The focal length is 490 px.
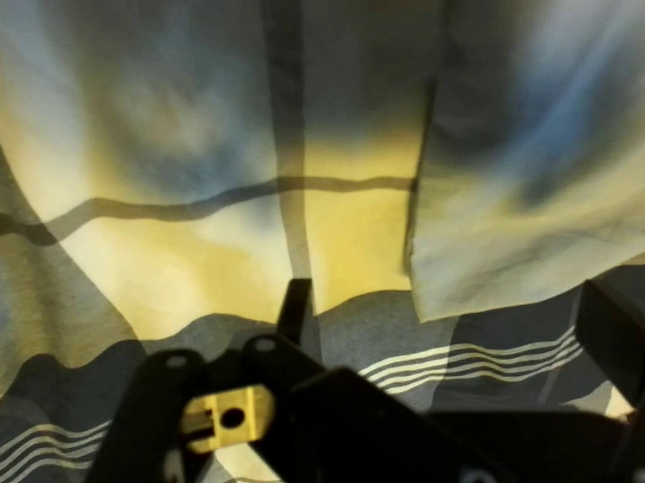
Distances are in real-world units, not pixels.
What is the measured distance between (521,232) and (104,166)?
14.3 centimetres

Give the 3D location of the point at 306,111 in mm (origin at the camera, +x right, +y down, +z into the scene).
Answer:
(-4, -36, 136)

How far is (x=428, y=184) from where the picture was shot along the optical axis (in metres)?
0.159

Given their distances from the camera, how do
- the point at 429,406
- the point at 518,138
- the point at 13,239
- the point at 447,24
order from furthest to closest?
the point at 429,406, the point at 13,239, the point at 518,138, the point at 447,24

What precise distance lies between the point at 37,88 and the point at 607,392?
0.413 m

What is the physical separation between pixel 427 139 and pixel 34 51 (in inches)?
3.99

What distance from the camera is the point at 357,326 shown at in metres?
0.244

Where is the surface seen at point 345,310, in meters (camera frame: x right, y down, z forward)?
(0.011, 0.032, 0.231)

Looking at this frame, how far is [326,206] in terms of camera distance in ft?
0.568

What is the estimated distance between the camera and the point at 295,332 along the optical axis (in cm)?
12.6

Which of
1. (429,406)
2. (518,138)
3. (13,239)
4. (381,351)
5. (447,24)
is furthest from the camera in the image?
(429,406)

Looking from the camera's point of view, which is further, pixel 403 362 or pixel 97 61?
pixel 403 362

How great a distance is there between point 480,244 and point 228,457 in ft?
0.866

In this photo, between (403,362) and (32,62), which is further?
(403,362)

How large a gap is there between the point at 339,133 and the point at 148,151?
5.5 cm

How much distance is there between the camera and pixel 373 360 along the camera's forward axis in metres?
0.272

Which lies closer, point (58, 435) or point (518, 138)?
point (518, 138)

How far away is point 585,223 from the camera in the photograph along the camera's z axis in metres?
0.182

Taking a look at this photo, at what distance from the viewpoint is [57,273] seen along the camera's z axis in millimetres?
178

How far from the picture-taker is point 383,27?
4.57 inches

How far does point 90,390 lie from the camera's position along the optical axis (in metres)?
0.241

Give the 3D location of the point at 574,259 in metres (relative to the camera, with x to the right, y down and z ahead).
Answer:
(0.102, 0.007, 0.194)

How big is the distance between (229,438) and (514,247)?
0.126 metres
